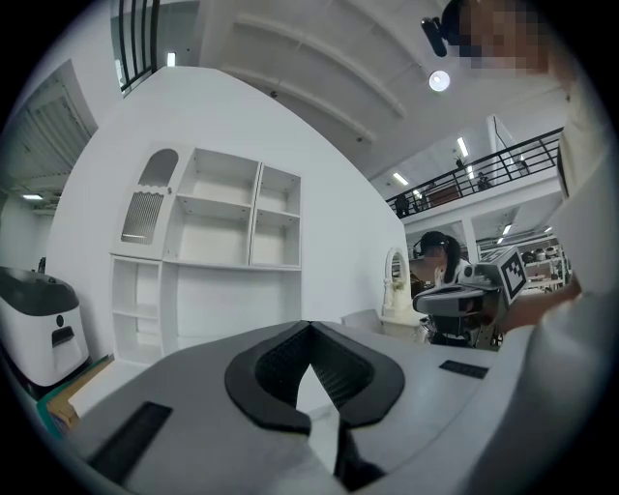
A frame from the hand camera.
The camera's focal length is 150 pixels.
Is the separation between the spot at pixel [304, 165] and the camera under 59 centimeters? No
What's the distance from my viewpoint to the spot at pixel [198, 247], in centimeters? 76.3 centimeters
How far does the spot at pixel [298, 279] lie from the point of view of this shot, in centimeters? 84.4 centimeters
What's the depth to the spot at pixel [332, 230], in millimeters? 1315 millimeters
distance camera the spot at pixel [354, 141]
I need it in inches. 179.3 inches
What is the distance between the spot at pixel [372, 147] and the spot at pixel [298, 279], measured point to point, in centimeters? 627.6 centimeters
